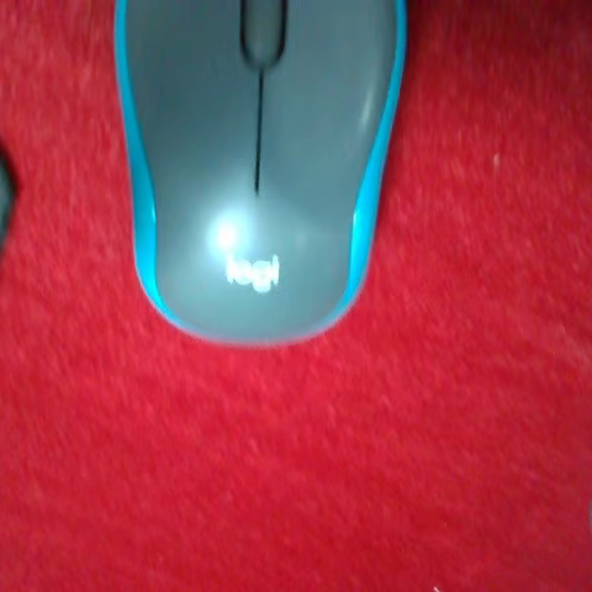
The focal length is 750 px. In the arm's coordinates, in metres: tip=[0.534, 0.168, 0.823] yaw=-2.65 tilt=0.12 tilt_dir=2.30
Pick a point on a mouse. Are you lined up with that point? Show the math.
Mouse: pixel (259, 104)
Going straight down, the gripper lands at: (264, 338)
Offset right in the picture ≈ -0.001 m
Offset up in the picture ≈ 0.051 m
Picture right, in the arm's axes = (cos(yaw), sin(yaw)) = (cos(-2.65), sin(-2.65)) = (-0.882, -0.472)
Picture up, in the arm's axes = (-sin(yaw), cos(yaw)) = (0.472, -0.882)
Move = offset right · picture right + offset up · picture up = -0.001 · (-0.882, -0.472) + 0.051 · (0.472, -0.882) = (0.025, -0.045) m
New position = tip + move = (0.534, 0.168) + (0.025, -0.045) = (0.559, 0.123) m
Distance to move = √(0.025² + (-0.045)²) = 0.051 m
Lined up (within 0.02 m)? 0.051 ≥ 0.02, so no
